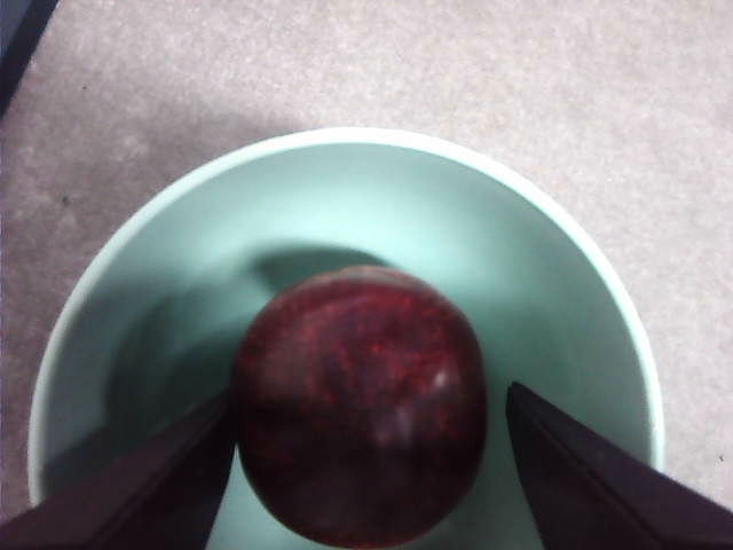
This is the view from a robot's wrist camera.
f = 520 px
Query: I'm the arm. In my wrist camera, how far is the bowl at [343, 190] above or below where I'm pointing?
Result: 4.5 centimetres up
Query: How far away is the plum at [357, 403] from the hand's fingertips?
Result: Approximately 3.0 centimetres
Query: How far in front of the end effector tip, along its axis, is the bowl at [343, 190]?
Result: Approximately 2.7 centimetres
